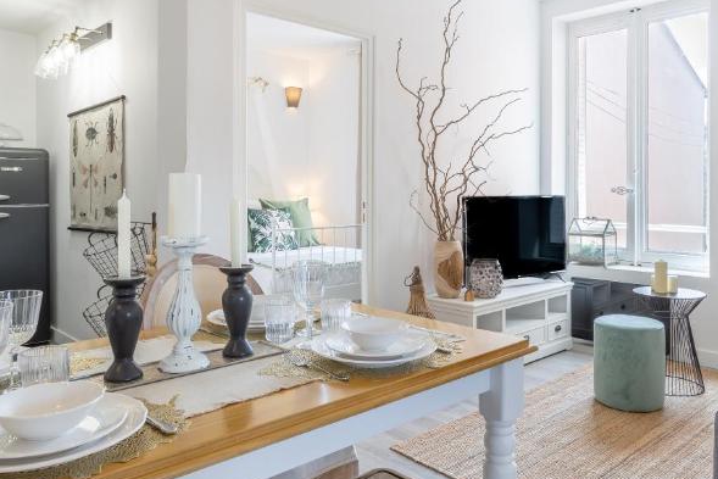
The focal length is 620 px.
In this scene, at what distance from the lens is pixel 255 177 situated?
5.56 metres

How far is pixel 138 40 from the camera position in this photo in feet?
10.9

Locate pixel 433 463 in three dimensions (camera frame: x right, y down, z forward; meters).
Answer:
(0.31, 0.92, 2.62)

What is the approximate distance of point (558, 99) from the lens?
4666 mm

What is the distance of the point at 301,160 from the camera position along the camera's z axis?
5.71 metres

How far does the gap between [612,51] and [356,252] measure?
2.43 metres

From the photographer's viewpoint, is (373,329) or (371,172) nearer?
(373,329)

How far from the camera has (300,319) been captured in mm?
1744

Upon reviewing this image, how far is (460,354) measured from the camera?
144 cm

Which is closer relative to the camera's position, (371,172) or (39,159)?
(371,172)

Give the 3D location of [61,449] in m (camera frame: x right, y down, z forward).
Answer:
(-0.41, 0.29, 0.91)

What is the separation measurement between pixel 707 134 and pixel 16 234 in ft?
15.4

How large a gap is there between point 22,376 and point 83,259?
3.19 m

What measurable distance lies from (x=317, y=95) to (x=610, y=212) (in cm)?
274

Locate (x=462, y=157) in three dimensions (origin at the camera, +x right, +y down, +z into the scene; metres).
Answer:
(0.72, -0.57, 4.17)

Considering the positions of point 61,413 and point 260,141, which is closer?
point 61,413

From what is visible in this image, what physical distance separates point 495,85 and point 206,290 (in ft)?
9.88

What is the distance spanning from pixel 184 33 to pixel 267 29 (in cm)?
141

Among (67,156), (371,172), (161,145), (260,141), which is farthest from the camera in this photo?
(260,141)

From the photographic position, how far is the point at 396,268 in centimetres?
381

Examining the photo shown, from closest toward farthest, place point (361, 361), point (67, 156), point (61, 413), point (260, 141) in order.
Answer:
point (61, 413)
point (361, 361)
point (67, 156)
point (260, 141)

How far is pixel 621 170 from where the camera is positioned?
173 inches

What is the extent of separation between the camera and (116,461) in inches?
36.8
